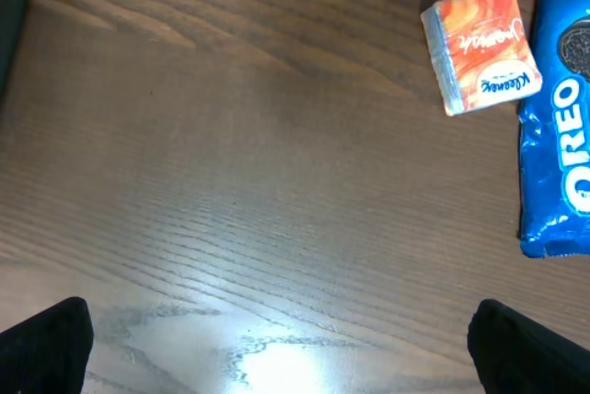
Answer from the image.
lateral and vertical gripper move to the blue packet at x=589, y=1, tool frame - 19.3 centimetres right and 6.4 centimetres up.
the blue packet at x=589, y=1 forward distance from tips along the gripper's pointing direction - 19.8 centimetres.
